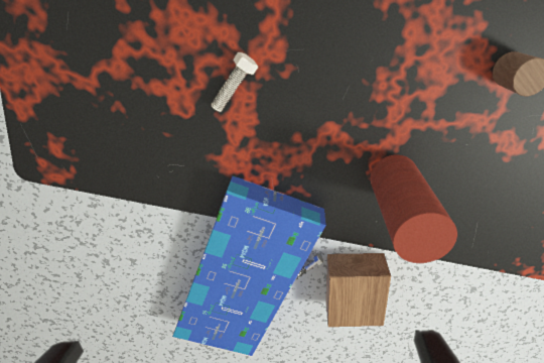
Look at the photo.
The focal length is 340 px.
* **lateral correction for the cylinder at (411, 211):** Right.
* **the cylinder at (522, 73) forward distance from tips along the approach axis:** 5.6 in.
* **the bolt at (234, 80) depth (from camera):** 8.4 in.
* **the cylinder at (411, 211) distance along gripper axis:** 3.8 in.
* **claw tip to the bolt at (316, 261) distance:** 7.8 in.
